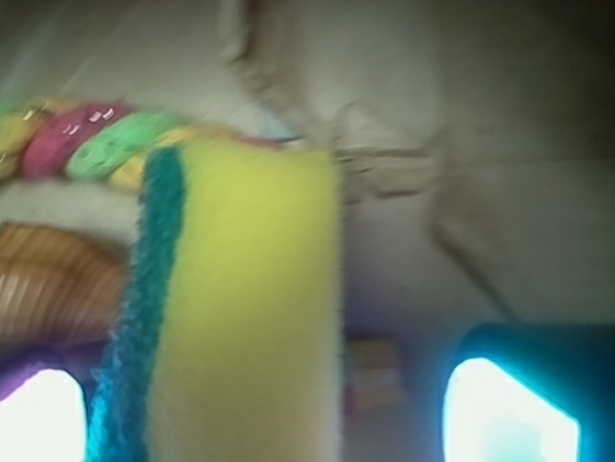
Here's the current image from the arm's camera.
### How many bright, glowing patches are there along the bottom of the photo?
Two glowing patches

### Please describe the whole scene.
A yellow sponge with a dark green scouring side stands upright close to the camera, between two dark shapes with bright glowing patches at the bottom corners. Behind it are a colorful twisted rope-like item, a brown ridged object and a small blurry item. The background is a pale brownish surface with torn or creased edges that look like cardboard.

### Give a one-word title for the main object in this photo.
Sponge

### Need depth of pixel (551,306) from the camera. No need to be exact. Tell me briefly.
Looks like 10 cm.

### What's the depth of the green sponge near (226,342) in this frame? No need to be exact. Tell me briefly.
The camera is 7 cm from the green sponge near (226,342).

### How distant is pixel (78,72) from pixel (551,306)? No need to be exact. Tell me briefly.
roughly 12 cm

